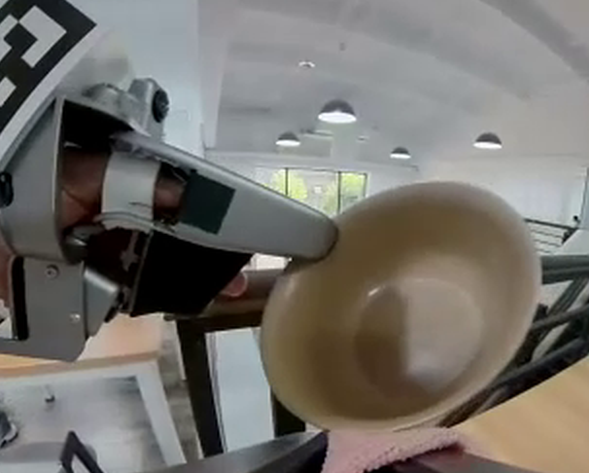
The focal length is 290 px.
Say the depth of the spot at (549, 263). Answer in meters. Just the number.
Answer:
0.661
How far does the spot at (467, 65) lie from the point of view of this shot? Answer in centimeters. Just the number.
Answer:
419.1
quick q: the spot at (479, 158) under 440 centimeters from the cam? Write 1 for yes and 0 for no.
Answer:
0
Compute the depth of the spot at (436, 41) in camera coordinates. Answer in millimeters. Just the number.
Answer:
3795
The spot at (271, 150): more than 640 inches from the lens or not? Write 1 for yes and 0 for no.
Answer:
0
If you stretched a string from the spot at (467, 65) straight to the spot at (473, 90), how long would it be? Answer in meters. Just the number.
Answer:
0.952
